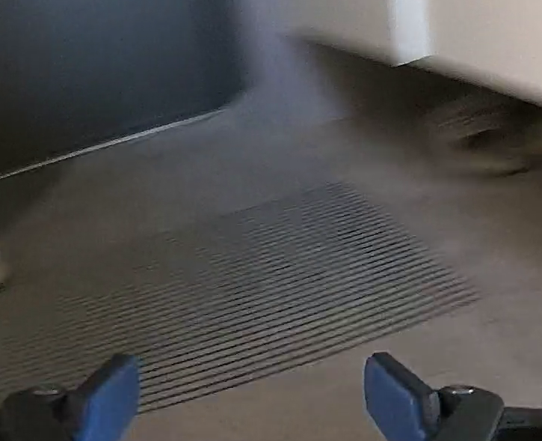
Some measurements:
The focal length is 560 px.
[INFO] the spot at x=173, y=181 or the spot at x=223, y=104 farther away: spot at x=223, y=104
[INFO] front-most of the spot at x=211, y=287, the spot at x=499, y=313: spot at x=499, y=313
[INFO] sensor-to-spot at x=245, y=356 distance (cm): 46.2
